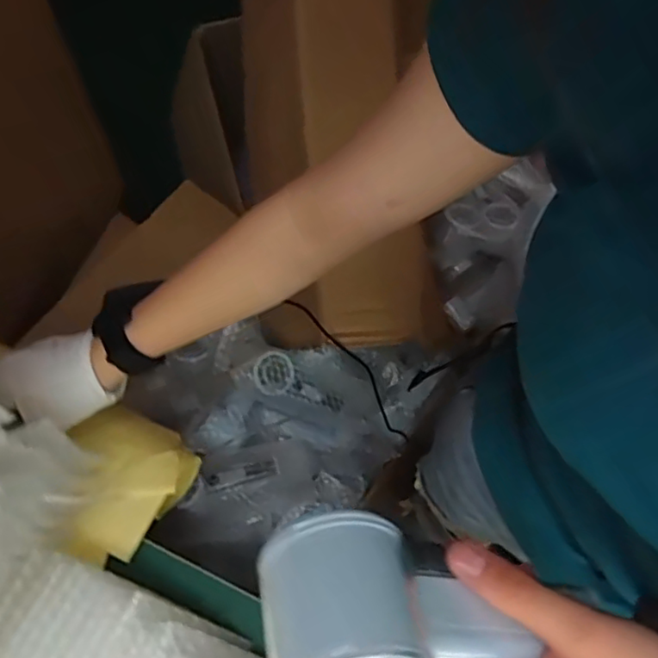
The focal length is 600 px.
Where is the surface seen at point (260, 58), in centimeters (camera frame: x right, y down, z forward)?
(-9.5, -37.4, 83.3)

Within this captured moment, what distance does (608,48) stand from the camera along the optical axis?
9.90 inches

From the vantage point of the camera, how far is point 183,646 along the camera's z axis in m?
0.39

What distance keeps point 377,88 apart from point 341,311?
1.150ft

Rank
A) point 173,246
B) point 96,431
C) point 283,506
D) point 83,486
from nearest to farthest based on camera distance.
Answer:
point 83,486 < point 96,431 < point 283,506 < point 173,246

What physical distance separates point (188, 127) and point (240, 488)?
0.60 metres

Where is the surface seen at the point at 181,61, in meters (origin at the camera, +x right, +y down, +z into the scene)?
(-0.236, -0.428, 0.965)

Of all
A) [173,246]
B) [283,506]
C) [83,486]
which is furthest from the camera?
[173,246]

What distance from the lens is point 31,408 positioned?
18.06 inches

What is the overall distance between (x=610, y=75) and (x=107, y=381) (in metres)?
0.39

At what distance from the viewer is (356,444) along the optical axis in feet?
2.68

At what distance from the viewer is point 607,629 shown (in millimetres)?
221

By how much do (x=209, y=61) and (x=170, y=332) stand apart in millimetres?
699

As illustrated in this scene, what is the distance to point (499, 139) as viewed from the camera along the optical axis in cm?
27.1

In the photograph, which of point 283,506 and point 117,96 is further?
point 117,96

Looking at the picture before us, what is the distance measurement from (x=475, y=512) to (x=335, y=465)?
12.67 inches

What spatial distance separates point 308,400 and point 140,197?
0.49 m

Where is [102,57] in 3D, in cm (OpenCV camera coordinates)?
(-30.0, -35.9, 79.8)

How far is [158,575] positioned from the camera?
489 mm

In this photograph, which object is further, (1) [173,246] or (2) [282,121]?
(1) [173,246]

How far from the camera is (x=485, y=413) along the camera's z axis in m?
0.48

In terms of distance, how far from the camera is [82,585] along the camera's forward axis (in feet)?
1.29

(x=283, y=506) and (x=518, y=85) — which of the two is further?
(x=283, y=506)
